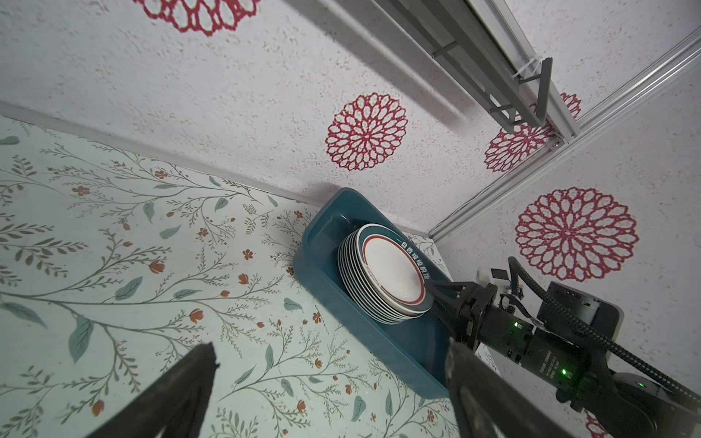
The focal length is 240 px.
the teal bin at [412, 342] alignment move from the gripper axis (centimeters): right 16.2; down 32.1
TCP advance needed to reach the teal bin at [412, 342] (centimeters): 25.2
